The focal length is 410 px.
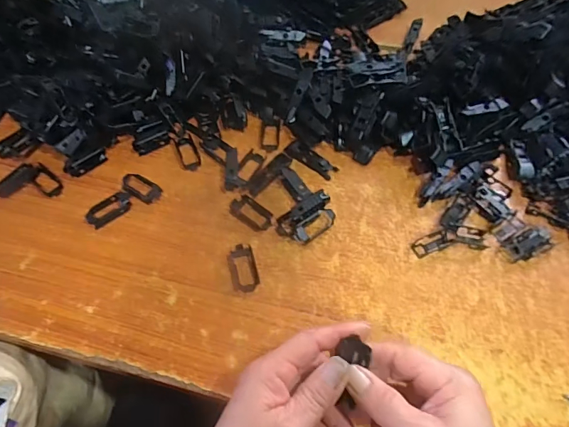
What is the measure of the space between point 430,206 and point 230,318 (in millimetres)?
247

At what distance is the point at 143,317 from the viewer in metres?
0.369

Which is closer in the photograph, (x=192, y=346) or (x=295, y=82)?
(x=192, y=346)

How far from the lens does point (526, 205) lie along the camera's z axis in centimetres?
46.2

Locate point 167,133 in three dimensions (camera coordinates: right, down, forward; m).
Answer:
(-0.145, -0.099, 0.491)

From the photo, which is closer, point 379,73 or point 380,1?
point 379,73

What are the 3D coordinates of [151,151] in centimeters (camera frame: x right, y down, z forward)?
(-16.3, -7.6, 48.5)

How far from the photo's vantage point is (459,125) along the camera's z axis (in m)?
0.502

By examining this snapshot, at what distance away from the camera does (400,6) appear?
65.0cm

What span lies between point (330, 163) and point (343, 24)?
0.262 metres

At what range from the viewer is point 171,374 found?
34.5cm

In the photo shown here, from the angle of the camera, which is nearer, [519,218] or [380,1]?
[519,218]

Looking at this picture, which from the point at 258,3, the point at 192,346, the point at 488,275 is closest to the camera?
the point at 192,346

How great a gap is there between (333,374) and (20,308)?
297 mm

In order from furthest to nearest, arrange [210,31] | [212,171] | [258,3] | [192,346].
[258,3] → [210,31] → [212,171] → [192,346]

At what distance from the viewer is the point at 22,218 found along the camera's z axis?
42.0 centimetres

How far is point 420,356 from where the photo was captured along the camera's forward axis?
285mm

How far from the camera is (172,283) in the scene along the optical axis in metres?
0.390

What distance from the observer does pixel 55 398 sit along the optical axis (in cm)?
40.9

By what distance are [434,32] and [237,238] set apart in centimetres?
44.0

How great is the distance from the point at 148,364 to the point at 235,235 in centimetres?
15.0

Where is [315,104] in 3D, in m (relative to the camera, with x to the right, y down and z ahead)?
(0.035, -0.127, 0.477)

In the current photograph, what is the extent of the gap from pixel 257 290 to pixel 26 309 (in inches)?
8.64
